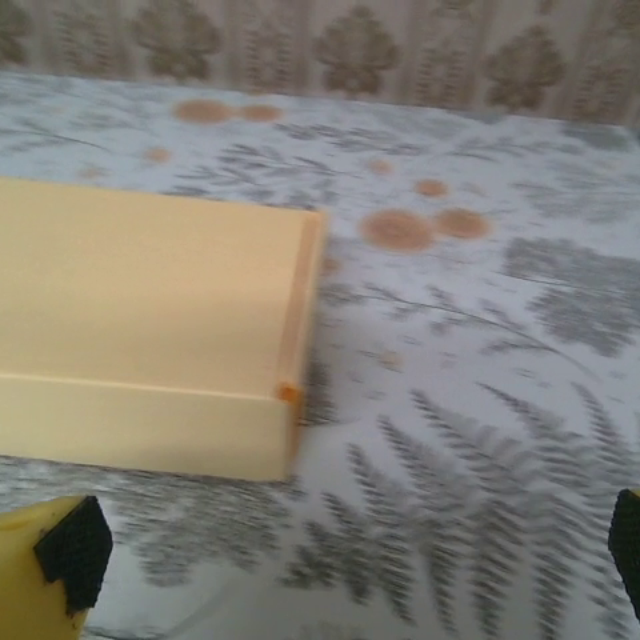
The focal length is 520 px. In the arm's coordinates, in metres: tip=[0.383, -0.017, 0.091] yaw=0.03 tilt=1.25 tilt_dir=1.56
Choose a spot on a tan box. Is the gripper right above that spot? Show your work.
Tan box: pixel (110, 327)
Where the gripper would land: below the picture
Offset right in the picture: about -0.075 m
Offset up in the picture: about 0.076 m
Picture right, in the arm's axes = (cos(yaw), sin(yaw)) = (cos(0.03), sin(0.03)) = (1.000, 0.030)
Picture up, in the arm's axes = (-sin(yaw), cos(yaw)) = (-0.030, 1.000)
Move = offset right * picture right + offset up * picture up = -0.075 * (1.000, 0.030) + 0.076 * (-0.030, 1.000) = (-0.077, 0.074) m
Goal = tip + move = (0.383, -0.017) + (-0.077, 0.074) = (0.306, 0.057) m
Length of the move = sqrt((-0.077)^2 + 0.074^2) = 0.107 m
Lined up (within 0.02 m)? 0.107 >= 0.02, so no
